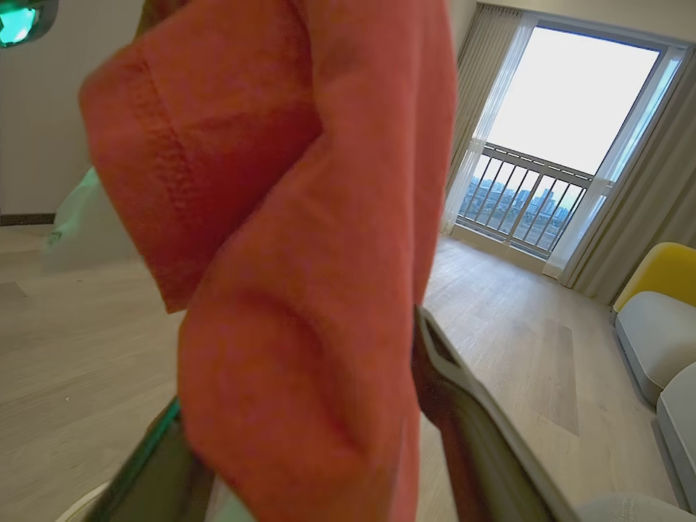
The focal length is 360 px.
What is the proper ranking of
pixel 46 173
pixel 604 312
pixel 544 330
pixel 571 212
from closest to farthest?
pixel 46 173, pixel 544 330, pixel 604 312, pixel 571 212

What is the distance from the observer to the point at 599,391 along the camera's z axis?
1.517 meters

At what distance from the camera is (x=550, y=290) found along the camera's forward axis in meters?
2.992

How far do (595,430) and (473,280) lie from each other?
129.1 cm

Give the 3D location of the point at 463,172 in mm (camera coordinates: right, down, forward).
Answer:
(1160, -895, 3696)

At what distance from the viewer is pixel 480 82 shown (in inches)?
136.35

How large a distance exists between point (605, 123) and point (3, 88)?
13.140 ft

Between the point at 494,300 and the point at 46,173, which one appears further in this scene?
the point at 494,300

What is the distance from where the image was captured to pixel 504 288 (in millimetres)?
2532

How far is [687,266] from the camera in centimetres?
229.2

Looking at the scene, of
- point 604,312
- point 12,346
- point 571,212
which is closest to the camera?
point 12,346

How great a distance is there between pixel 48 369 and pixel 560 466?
4.148 ft

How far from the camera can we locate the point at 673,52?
2.858 metres

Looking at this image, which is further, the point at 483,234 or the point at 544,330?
the point at 483,234

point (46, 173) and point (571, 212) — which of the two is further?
point (571, 212)

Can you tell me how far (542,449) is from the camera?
3.375ft

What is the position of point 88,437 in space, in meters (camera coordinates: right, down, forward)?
(-0.455, 0.311, 0.598)

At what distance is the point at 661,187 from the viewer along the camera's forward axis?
2990mm

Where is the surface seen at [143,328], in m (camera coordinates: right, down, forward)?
(-0.533, 0.175, 0.906)

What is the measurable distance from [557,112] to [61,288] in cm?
387.4

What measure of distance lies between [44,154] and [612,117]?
156.50 inches

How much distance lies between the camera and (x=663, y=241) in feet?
9.970

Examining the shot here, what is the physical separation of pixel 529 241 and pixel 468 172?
0.899 meters
